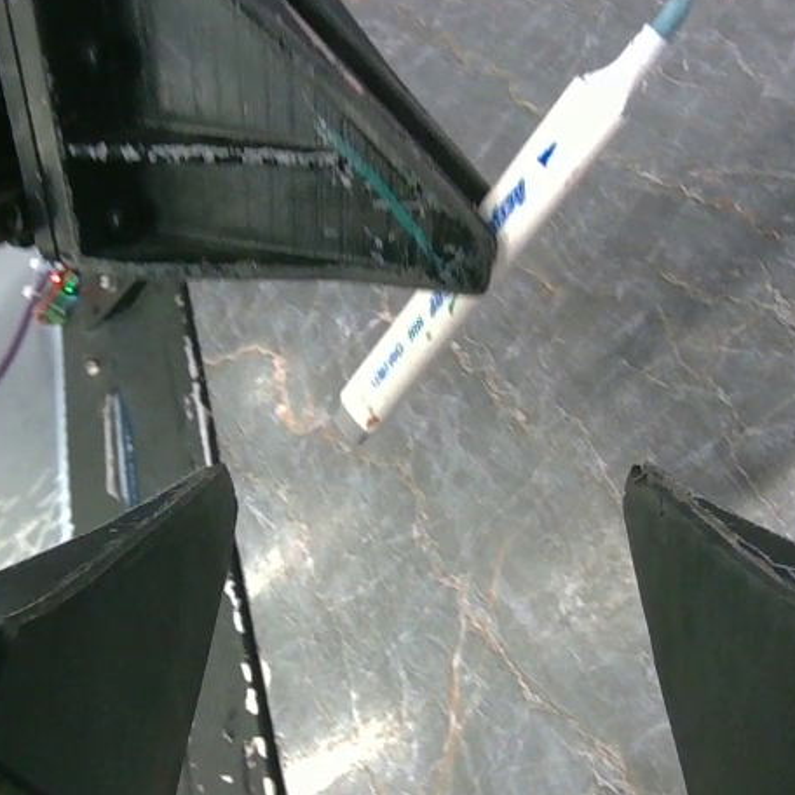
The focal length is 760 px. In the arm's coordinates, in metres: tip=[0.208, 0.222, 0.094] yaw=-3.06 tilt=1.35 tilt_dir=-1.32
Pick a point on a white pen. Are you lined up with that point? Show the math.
White pen: at (584, 115)
Where the gripper would land if lowered vertically: (615, 552)
Offset right in the picture ≈ 0.048 m (measured in the arm's xy plane; from this camera angle, the point appears left of the landing spot)
Offset up in the picture ≈ 0.054 m
Picture right, in the arm's axes = (cos(yaw), sin(yaw)) = (cos(-3.06), sin(-3.06)) = (-0.997, -0.082)
Picture up, in the arm's axes = (-sin(yaw), cos(yaw)) = (0.082, -0.997)
Move = offset right · picture right + offset up · picture up = 0.048 · (-0.997, -0.082) + 0.054 · (0.082, -0.997) = (-0.043, -0.058) m
New position = tip + move = (0.208, 0.222) + (-0.043, -0.058) = (0.165, 0.164) m
Length of the move = √((-0.043)² + (-0.058)²) = 0.072 m
Lined up (within 0.02 m)? 0.072 ≥ 0.02, so no
